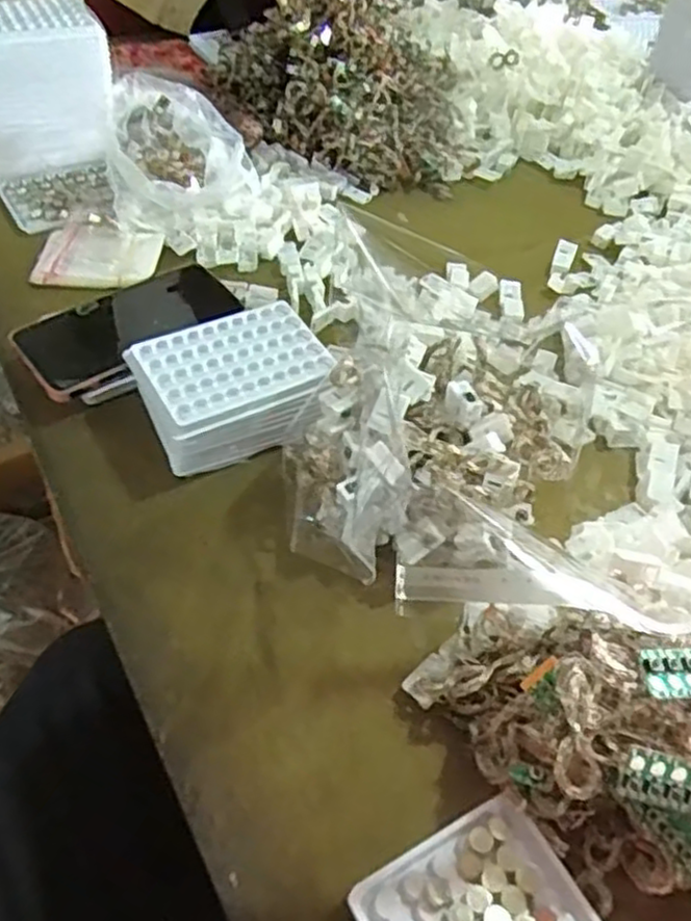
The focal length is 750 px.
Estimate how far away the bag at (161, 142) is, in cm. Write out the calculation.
Endpoints: (169, 79), (169, 237)
True size ≈ 14.3 cm
Size in the image = 237 − 79 = 158 px
Distance from the camera = focal length × true size ÷ size in the image = 750 × 14.3 ÷ 158 = 67.9 cm
